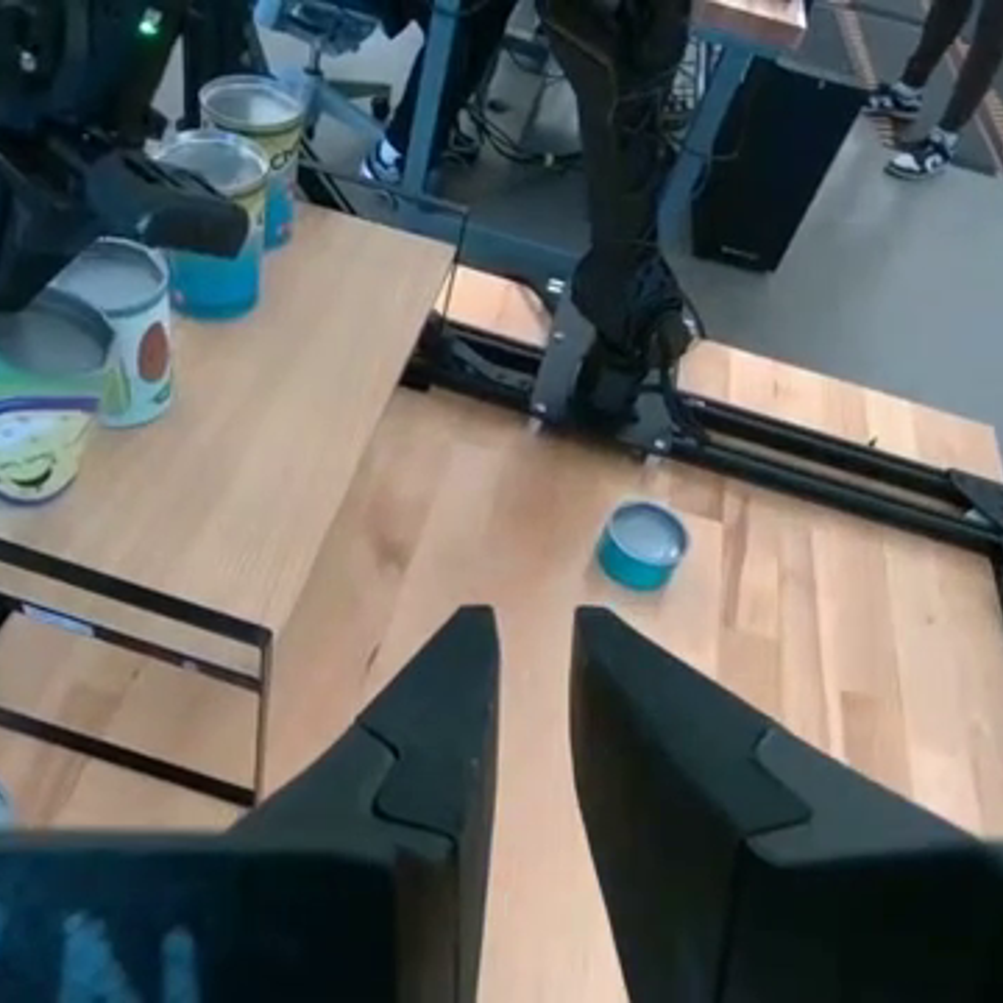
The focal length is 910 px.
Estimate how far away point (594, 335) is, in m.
0.763
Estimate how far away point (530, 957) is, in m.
0.502
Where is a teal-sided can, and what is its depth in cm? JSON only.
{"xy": [32, 371], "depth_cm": 40.7}
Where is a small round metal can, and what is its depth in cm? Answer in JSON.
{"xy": [644, 539], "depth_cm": 69.6}
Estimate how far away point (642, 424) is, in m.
0.788
